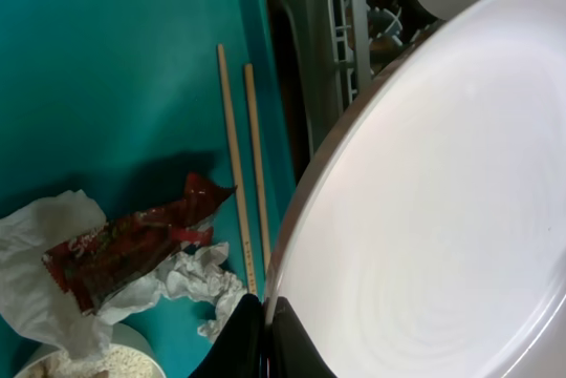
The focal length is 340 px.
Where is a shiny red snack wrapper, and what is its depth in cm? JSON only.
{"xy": [109, 256], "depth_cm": 24.1}
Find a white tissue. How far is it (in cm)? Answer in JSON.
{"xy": [39, 310], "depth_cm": 22.5}
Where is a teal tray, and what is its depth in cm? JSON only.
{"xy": [77, 95], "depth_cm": 23.8}
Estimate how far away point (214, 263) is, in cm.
26.6
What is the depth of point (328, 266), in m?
0.101
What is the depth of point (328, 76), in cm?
23.8
